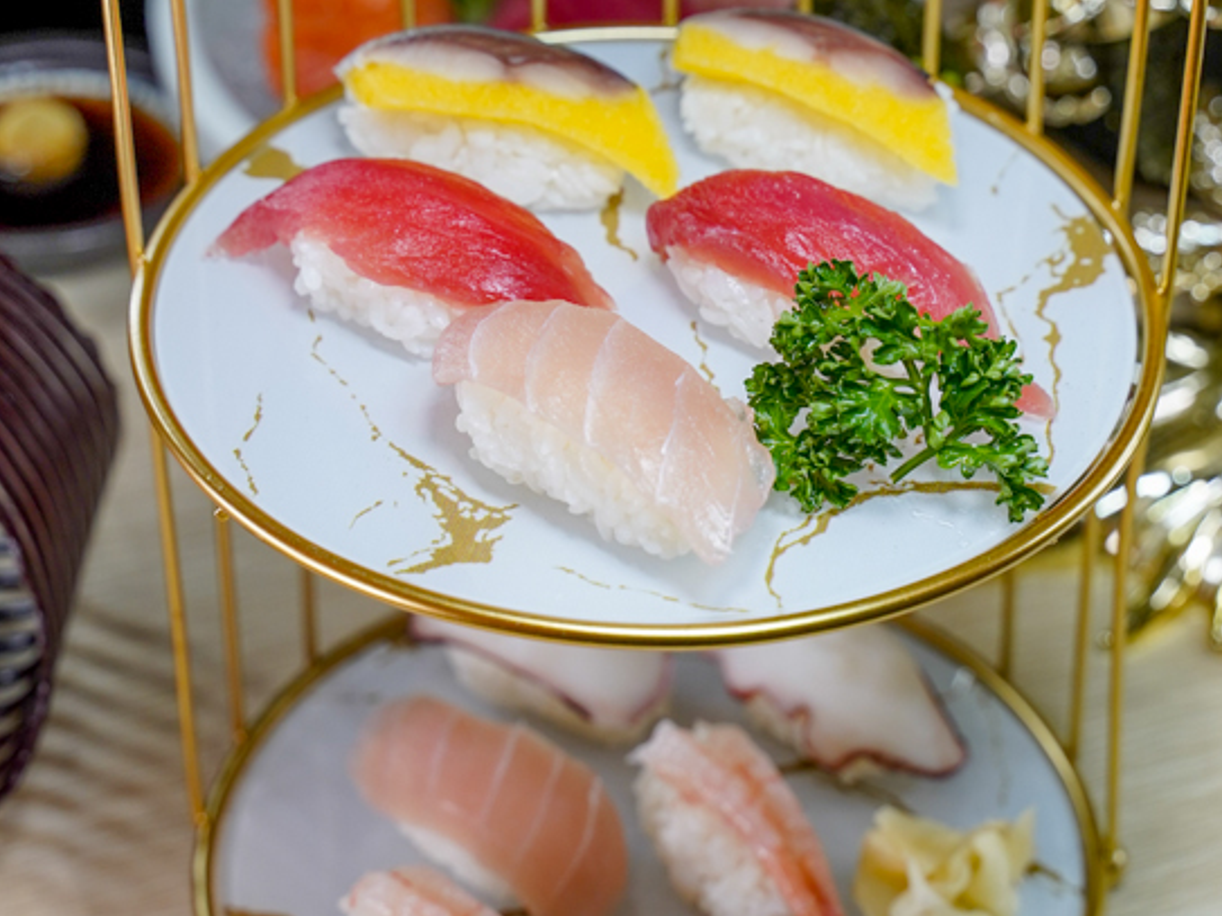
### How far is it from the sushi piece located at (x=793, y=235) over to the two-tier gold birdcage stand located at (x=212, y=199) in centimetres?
approximately 12.6 centimetres

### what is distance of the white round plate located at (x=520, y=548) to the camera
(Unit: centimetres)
approximately 61.2 centimetres

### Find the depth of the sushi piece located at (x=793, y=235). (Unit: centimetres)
approximately 65.1 centimetres

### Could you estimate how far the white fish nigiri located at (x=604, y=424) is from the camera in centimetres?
approximately 61.3 centimetres

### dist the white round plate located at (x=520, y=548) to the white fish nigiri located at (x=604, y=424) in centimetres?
approximately 2.8 centimetres

